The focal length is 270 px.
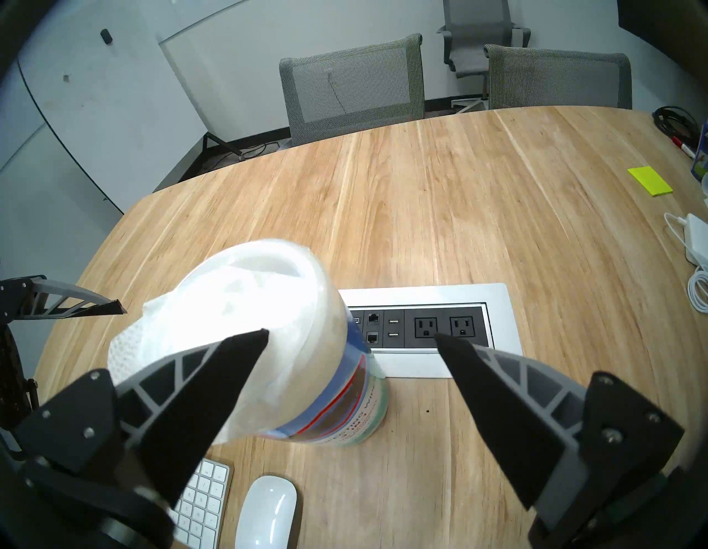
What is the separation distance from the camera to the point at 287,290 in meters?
0.135

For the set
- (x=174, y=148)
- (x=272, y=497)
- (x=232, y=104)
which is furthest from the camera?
(x=232, y=104)

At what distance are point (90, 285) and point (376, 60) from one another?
38.41 inches

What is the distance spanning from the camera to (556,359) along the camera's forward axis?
0.264 meters

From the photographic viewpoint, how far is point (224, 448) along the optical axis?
0.289 meters

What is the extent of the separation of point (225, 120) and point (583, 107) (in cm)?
270.2

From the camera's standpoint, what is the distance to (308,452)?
0.271 meters

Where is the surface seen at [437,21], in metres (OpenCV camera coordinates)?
(0.615, -1.730, 1.600)

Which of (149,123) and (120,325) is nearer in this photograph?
(120,325)

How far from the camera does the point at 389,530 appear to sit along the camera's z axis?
209 mm

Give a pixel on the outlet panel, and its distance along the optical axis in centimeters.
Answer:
[497, 306], 31.8 centimeters

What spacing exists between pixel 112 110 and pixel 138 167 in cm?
44.3

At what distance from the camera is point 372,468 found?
248 millimetres

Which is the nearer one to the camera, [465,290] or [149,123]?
[465,290]

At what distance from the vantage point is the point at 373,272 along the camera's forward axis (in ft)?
1.305

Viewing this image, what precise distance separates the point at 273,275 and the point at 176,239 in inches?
22.87

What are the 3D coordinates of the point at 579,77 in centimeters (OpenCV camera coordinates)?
(59.8, -49.5, 53.8)

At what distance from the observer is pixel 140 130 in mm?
1701
